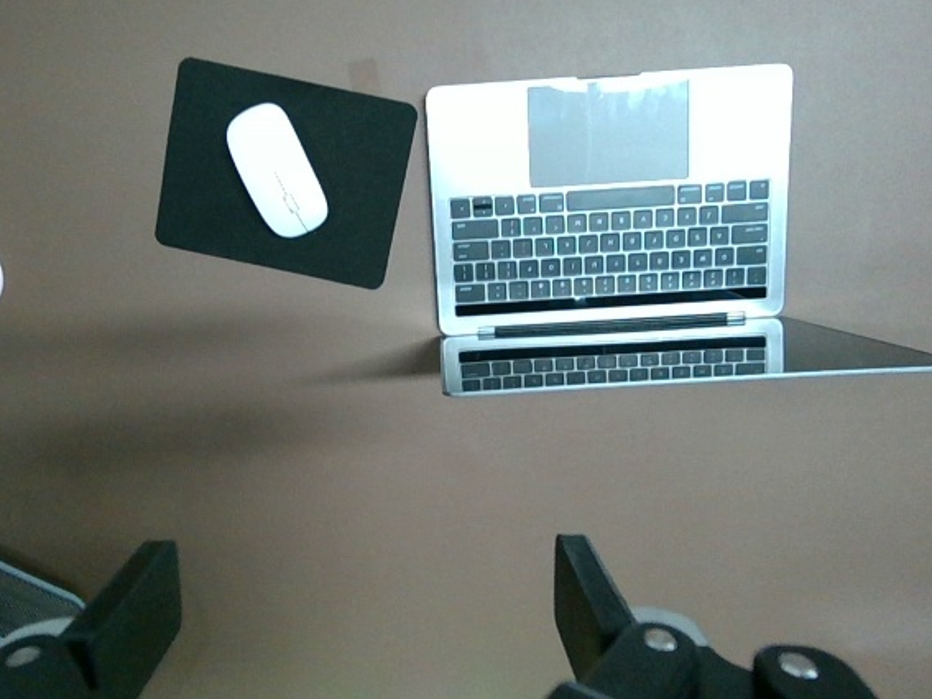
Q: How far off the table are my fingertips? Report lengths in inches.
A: 16.1
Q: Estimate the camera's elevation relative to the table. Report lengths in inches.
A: 22.0
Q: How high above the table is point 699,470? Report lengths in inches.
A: 0.0
